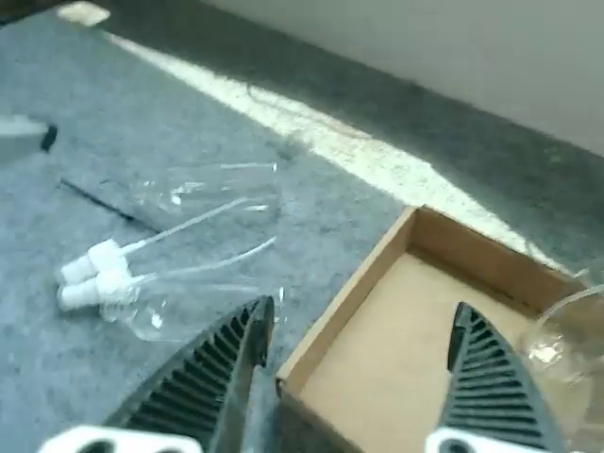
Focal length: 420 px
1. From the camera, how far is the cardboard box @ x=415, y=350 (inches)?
It's 10 inches away.
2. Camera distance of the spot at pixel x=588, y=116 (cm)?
I'd estimate 37 centimetres.
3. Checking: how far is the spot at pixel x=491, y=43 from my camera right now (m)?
Maybe 0.38 metres.
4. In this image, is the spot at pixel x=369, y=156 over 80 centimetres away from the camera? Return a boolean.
False
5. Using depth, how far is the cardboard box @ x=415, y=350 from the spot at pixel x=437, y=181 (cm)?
Roughly 16 centimetres in a straight line.
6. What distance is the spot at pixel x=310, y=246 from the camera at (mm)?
Somewhere near 313 millimetres.
